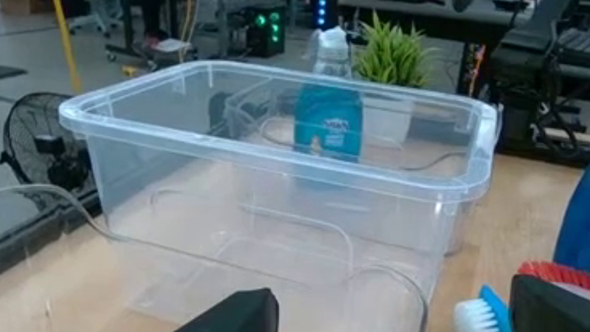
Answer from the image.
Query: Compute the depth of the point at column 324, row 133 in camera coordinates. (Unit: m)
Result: 0.445 metres
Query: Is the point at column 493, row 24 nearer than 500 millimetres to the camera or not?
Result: nope
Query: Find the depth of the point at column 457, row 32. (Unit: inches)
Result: 46.3 inches
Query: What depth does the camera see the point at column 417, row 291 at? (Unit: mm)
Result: 287 millimetres
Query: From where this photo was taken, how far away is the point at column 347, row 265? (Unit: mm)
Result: 297 millimetres
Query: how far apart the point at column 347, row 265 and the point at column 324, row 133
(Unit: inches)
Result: 6.7 inches
